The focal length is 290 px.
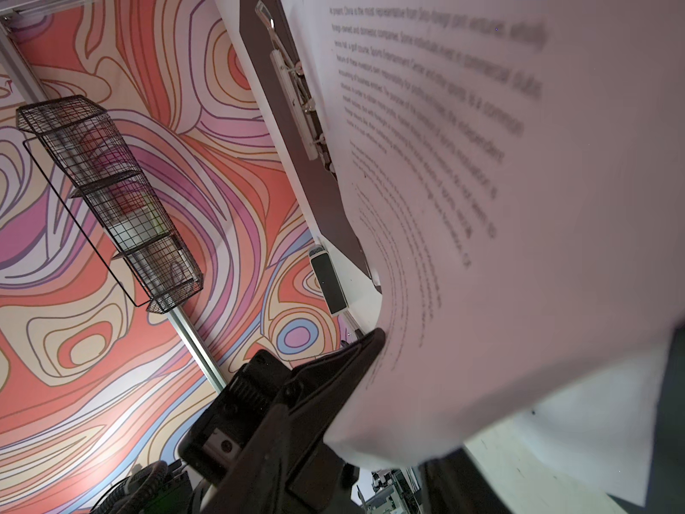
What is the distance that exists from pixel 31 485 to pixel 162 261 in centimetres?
62.1

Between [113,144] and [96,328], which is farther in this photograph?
[96,328]

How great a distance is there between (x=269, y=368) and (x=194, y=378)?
70.2 cm

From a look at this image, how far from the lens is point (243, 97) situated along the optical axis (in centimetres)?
65.6

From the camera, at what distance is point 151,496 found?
212mm

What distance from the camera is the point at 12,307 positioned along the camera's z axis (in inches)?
24.35

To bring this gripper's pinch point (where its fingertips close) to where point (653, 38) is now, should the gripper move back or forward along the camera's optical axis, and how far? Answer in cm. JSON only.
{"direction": "back", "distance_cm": 4.6}

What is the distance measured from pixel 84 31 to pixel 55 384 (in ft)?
2.32

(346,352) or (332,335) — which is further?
(332,335)

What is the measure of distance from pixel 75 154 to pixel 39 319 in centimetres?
35.2

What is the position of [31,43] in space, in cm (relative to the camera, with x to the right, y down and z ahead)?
(-57.6, -37.1, 54.1)

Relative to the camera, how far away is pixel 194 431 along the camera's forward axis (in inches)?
5.89

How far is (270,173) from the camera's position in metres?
0.71

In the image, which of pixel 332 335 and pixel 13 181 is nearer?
pixel 13 181

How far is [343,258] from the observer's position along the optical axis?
43.9 cm

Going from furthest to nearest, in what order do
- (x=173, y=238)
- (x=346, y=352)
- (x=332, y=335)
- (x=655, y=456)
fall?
(x=332, y=335), (x=173, y=238), (x=346, y=352), (x=655, y=456)

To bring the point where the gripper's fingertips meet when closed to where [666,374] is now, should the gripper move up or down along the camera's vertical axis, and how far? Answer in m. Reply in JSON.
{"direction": "up", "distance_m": 0.022}

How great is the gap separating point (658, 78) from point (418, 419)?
98mm

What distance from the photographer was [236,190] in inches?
27.38

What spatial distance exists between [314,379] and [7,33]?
79.8 cm

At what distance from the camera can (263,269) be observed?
0.75 m

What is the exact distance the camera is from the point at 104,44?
571 millimetres

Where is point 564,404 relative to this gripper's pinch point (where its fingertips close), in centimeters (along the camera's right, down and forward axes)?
(8.4, 0.3, 1.4)

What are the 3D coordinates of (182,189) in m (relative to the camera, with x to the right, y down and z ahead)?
(-0.365, -0.143, 0.664)

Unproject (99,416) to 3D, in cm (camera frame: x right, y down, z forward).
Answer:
(-59.3, 36.6, 71.5)

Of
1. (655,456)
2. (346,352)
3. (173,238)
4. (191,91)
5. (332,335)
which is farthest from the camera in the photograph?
(332,335)

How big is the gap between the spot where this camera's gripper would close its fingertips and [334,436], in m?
0.05
